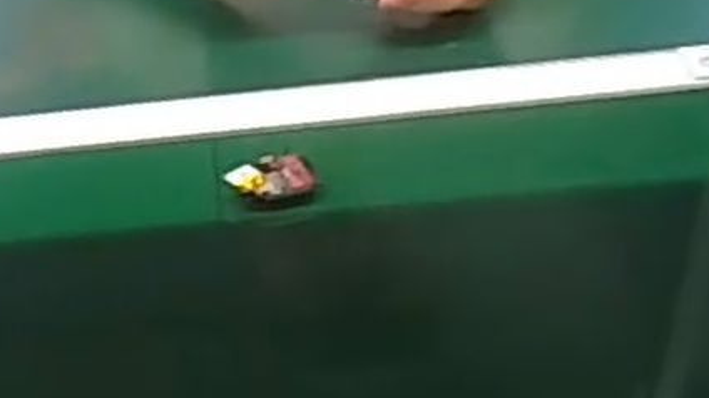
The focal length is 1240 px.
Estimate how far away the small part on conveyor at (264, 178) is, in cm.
78.2
